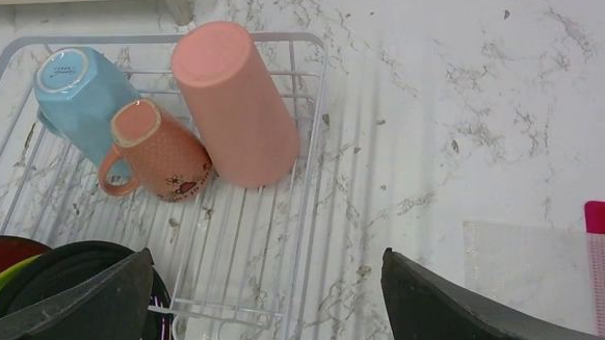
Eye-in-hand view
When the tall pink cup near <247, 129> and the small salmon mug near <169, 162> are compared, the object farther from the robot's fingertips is the small salmon mug.
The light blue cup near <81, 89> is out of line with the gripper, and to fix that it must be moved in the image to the right.
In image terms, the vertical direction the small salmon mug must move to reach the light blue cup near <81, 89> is up.
